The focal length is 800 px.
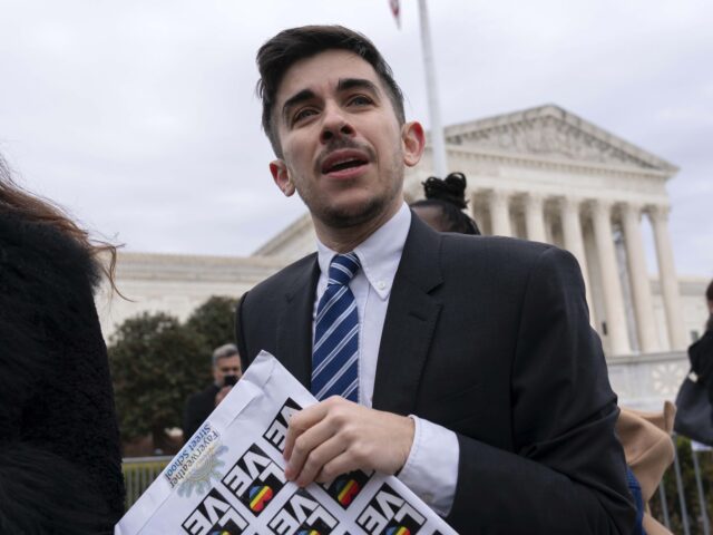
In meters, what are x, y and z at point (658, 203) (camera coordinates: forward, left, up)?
(56.34, -21.29, 4.51)

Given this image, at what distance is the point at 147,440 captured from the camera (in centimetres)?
3506

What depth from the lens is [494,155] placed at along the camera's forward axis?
50.9 m

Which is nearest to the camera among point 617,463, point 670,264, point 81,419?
point 81,419

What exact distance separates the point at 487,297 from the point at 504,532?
52cm

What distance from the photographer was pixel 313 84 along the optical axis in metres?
1.98

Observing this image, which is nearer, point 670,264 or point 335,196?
point 335,196

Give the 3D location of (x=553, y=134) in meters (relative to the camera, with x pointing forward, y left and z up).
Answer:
(54.62, -13.42, 9.08)

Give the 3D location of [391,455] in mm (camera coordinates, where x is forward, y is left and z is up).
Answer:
(1445, -63, -339)

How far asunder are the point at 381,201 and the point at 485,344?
437 mm

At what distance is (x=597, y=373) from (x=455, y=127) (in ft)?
160

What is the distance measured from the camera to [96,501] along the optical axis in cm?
140

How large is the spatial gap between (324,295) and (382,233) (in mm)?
216

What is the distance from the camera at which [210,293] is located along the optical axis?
49.6 meters

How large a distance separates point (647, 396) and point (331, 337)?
27.4 meters

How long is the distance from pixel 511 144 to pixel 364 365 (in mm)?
52137

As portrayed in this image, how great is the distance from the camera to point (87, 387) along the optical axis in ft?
4.76

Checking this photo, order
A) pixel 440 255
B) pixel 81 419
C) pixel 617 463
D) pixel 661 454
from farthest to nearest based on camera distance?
pixel 661 454, pixel 440 255, pixel 617 463, pixel 81 419

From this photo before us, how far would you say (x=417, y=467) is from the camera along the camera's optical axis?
152cm

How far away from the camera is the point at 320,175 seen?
193 cm

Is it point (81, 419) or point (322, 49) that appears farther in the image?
point (322, 49)

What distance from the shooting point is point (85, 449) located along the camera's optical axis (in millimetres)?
1432
